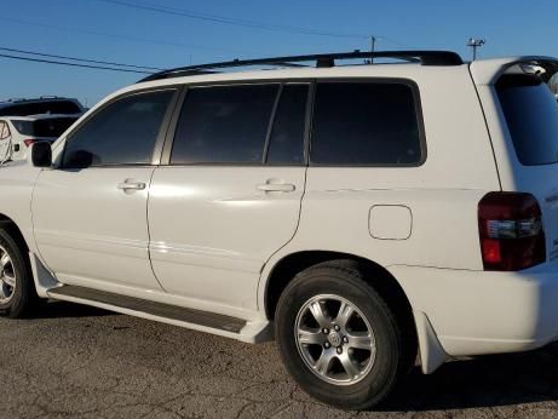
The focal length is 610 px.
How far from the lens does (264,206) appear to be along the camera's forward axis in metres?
3.30

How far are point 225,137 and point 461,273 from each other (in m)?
1.61

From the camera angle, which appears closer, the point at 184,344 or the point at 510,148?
the point at 510,148

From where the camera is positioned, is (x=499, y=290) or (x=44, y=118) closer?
(x=499, y=290)

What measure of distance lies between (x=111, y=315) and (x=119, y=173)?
4.57 ft

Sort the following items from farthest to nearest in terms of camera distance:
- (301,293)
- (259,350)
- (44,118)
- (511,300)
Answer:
(44,118) > (259,350) > (301,293) > (511,300)

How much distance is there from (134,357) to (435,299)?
209cm

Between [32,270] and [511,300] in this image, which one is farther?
[32,270]

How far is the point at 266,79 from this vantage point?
3.60 metres

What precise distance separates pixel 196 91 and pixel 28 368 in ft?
6.66

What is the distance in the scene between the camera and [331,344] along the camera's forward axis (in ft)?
10.4

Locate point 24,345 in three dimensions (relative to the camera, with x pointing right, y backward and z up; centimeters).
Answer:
(-175, -424, -94)

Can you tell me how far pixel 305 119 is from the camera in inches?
132

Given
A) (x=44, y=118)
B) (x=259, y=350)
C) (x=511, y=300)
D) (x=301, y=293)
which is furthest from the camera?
(x=44, y=118)

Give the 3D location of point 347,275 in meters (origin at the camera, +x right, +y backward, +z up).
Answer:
(0.34, -3.00, -0.32)

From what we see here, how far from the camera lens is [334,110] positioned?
328cm

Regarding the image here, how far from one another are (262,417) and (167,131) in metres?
1.84

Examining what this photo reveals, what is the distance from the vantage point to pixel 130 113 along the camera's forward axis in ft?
13.7

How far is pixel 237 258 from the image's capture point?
135 inches

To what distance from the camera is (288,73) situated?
353cm

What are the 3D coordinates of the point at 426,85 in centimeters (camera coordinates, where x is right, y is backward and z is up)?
(73, -302, 61)

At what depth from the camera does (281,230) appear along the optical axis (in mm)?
3229

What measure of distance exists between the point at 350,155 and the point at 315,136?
25cm
